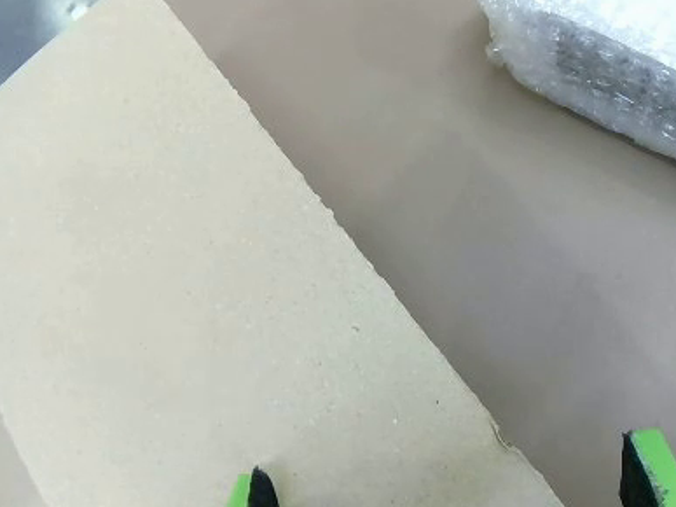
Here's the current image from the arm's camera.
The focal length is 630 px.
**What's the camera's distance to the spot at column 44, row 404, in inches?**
6.7 inches

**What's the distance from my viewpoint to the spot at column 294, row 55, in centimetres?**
28.7 centimetres

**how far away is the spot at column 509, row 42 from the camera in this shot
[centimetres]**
21.0 centimetres

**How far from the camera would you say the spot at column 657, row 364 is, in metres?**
0.217 metres

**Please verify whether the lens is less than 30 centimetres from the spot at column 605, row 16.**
yes

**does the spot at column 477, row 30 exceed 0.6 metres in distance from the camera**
no

